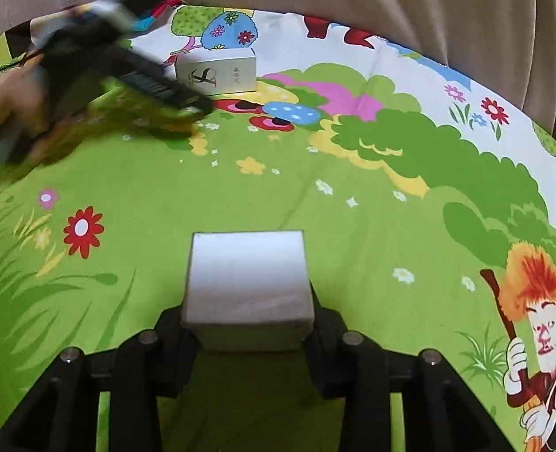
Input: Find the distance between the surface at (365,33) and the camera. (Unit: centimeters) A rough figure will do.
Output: 28
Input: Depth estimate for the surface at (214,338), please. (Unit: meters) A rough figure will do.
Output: 0.08
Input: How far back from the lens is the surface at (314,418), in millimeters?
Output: 92
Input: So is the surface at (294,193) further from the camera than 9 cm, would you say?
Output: yes
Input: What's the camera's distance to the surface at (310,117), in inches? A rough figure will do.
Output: 9
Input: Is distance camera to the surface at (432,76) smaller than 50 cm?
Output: yes
